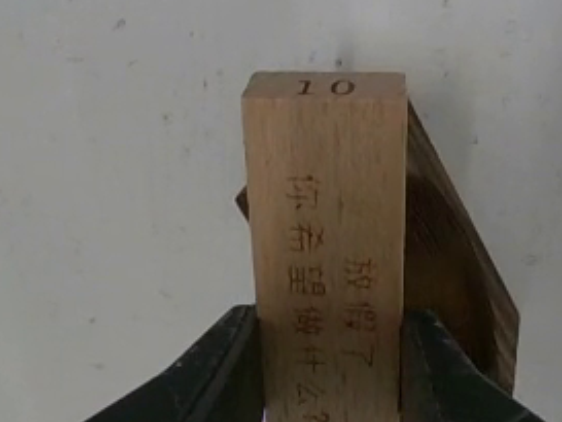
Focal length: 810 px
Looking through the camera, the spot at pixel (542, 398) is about 18.3 centimetres away.
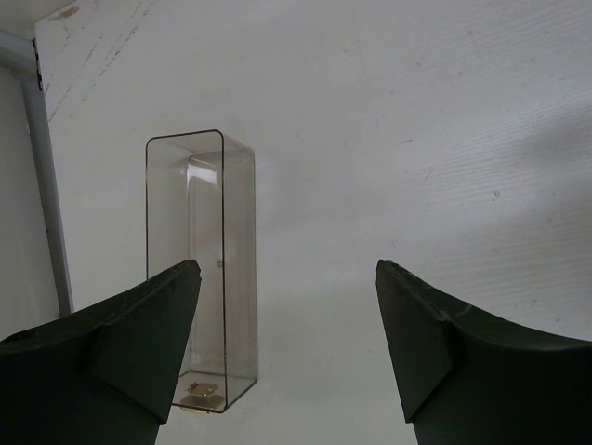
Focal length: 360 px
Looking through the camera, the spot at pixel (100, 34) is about 42.1 centimetres away.
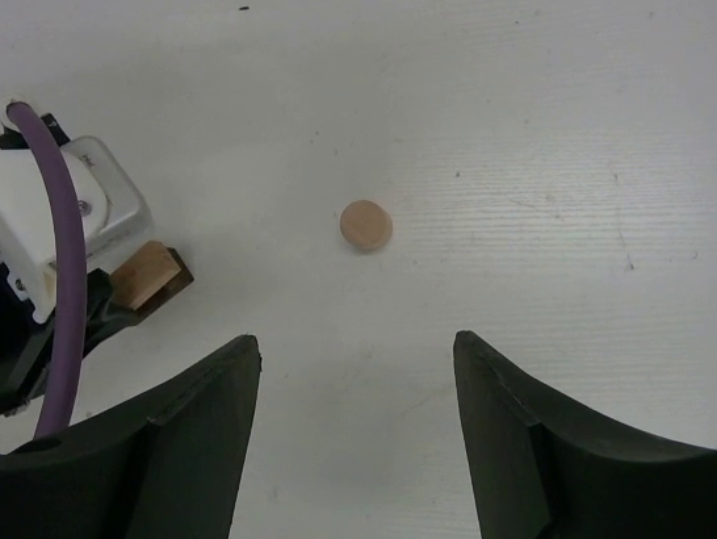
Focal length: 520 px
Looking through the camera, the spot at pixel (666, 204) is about 31.5 centimetres away.
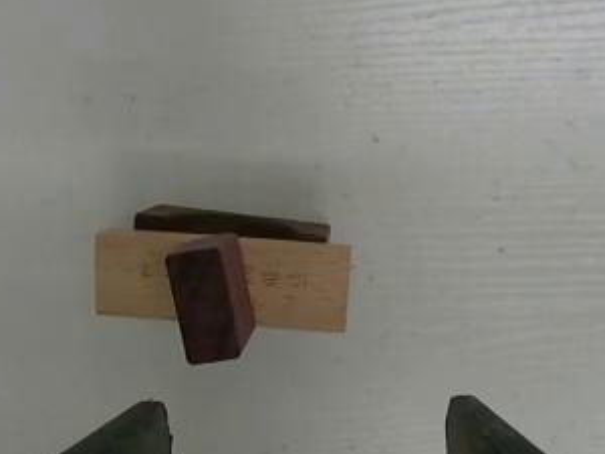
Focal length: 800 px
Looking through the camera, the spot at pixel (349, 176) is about 27.1 centimetres away.
